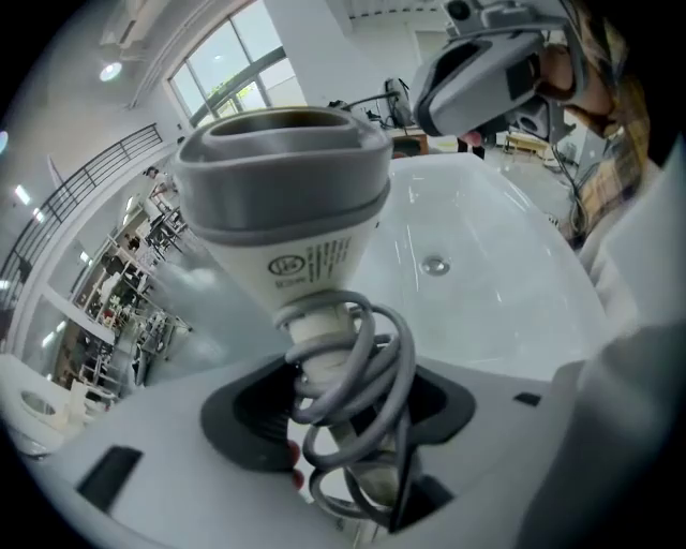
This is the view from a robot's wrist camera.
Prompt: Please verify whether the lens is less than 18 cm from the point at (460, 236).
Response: no

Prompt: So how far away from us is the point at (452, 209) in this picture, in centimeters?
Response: 34.5 cm

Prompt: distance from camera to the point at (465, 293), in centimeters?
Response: 24.7 cm

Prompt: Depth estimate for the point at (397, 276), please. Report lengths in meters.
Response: 0.305 m

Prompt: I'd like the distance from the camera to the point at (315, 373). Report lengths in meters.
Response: 0.077 m

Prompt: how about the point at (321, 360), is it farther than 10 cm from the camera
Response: no

